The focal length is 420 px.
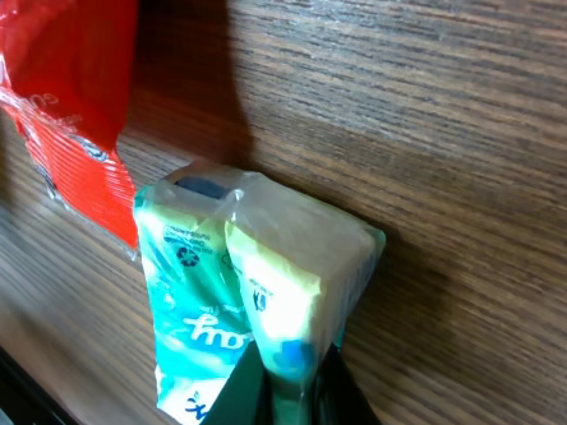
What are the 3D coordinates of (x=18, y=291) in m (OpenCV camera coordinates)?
(-0.165, 0.049, 0.260)

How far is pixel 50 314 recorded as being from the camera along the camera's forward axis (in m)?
0.24

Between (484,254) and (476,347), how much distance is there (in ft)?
0.07

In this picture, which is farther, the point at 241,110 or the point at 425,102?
the point at 241,110

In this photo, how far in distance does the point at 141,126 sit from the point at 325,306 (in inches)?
3.13

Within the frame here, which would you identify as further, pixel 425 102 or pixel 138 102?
pixel 138 102

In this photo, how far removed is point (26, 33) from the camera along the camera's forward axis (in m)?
0.07

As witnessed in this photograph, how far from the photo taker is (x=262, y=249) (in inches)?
2.84

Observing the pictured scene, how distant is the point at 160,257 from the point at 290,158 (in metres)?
0.03

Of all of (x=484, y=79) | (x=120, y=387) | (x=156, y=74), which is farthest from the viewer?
(x=120, y=387)

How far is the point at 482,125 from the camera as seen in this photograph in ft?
0.21

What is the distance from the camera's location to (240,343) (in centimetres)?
9.2

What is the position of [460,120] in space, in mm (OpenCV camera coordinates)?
(29, -15, 67)

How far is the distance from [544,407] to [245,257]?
0.210 feet

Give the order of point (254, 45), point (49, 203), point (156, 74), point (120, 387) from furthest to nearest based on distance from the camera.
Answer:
point (120, 387), point (49, 203), point (156, 74), point (254, 45)

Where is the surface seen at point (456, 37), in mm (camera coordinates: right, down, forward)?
(27, -27, 62)

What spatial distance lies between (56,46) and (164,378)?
0.265 feet

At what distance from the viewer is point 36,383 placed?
33.1 centimetres

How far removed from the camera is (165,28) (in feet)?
0.32

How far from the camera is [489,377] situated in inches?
3.24

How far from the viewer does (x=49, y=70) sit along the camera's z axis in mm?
77

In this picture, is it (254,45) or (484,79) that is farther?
(254,45)

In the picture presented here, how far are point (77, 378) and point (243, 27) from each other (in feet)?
0.83
